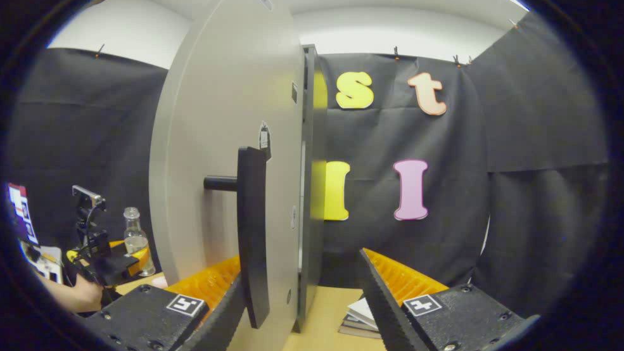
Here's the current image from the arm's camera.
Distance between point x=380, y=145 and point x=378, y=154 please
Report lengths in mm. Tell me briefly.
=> About 46 millimetres apart.
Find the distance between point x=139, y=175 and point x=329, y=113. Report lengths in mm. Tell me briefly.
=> Straight line: 924 millimetres.
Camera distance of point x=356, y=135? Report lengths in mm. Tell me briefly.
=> 823 millimetres from the camera.
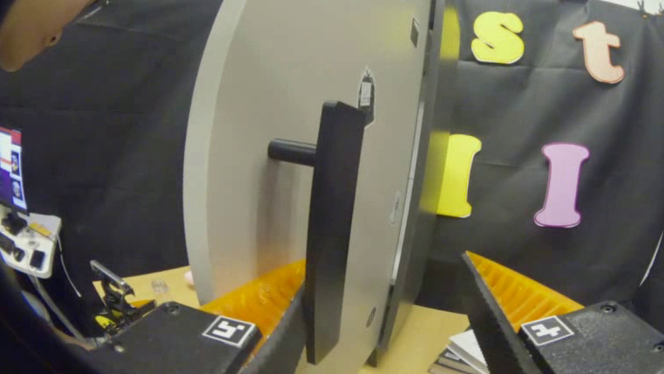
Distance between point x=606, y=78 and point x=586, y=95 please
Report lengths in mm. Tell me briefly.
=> About 107 millimetres apart.
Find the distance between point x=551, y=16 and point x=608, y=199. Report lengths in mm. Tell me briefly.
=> Straight line: 680 millimetres.
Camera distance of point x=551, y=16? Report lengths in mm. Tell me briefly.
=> 506 millimetres from the camera.
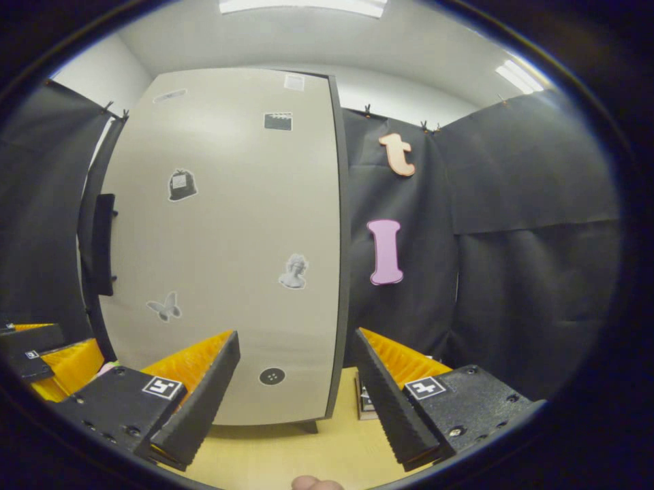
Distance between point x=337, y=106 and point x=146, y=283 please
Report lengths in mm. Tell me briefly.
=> About 385 millimetres apart.
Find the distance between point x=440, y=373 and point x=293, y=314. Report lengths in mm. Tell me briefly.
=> Straight line: 195 millimetres.
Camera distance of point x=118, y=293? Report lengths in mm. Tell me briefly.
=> 158 millimetres from the camera.
